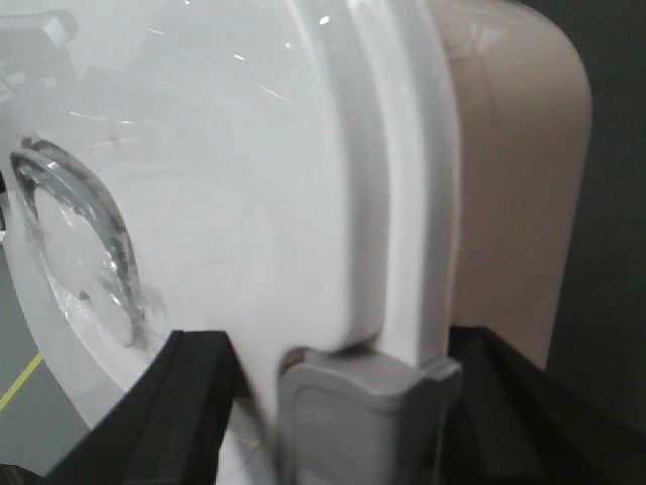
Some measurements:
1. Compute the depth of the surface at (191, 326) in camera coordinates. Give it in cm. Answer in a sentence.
From where the picture was taken, the surface at (191, 326) is about 13.1 cm away.
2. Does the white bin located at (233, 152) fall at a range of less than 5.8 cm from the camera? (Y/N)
N
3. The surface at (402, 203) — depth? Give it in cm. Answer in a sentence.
From the viewpoint of this photo, the surface at (402, 203) is 7.9 cm away.
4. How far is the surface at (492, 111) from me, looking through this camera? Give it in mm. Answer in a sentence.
The surface at (492, 111) appears at a camera distance of 89 mm.
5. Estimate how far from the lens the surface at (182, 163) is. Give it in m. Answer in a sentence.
In this image, the depth of the surface at (182, 163) is roughly 0.111 m.
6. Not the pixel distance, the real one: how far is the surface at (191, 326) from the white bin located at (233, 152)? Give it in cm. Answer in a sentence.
distance from the surface at (191, 326) to the white bin located at (233, 152) is roughly 5.7 cm
